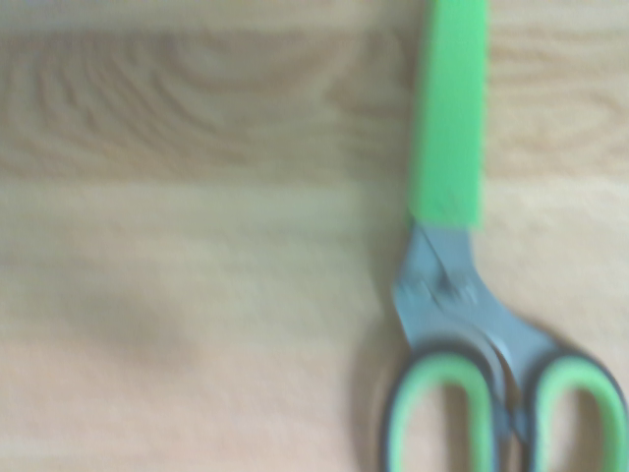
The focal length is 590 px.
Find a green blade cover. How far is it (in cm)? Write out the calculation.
Location: (446, 147)
Endpoints: (414, 111), (482, 114)
Size in pixels = √((482 − 414)² + (114 − 111)²) = 68 px
Physical size ≈ 2.0 cm
Distance from the camera = focal length × physical size ÷ size in pixels = 590 × 2.0 ÷ 68 = 17.4 cm
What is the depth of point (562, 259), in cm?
19.2
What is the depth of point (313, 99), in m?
0.20
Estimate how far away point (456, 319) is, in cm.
18.5
